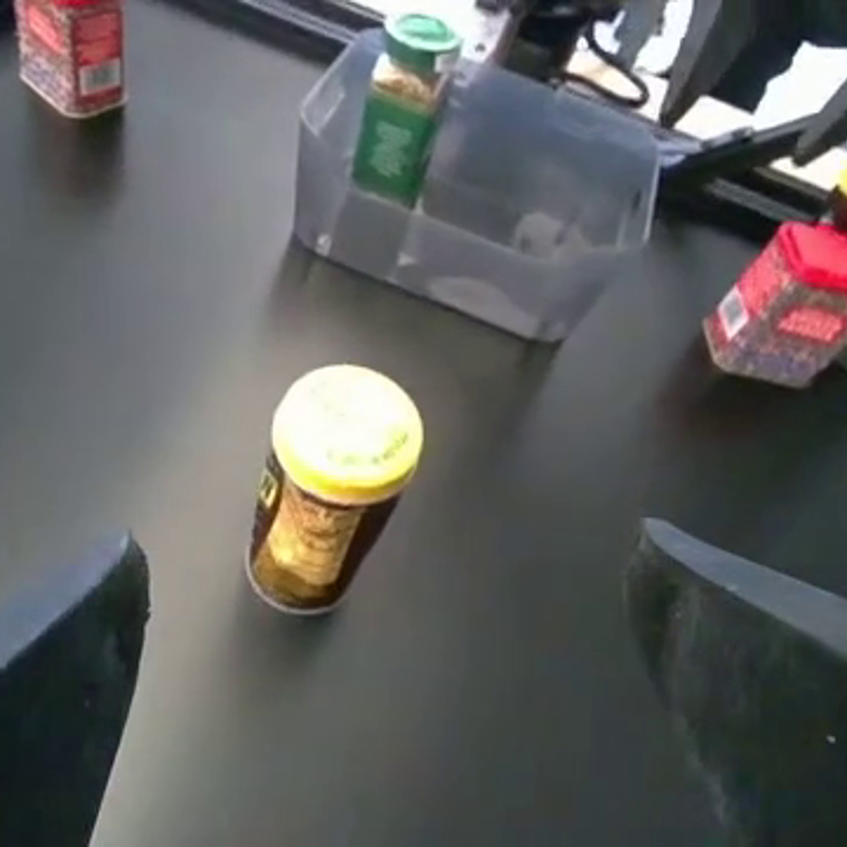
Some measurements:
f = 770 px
Prompt: Is the separation between the yellow-lidded jar at <347, 424> and the tool tip below 16 inches? Write 1 for yes and 0 for no.
Response: 1

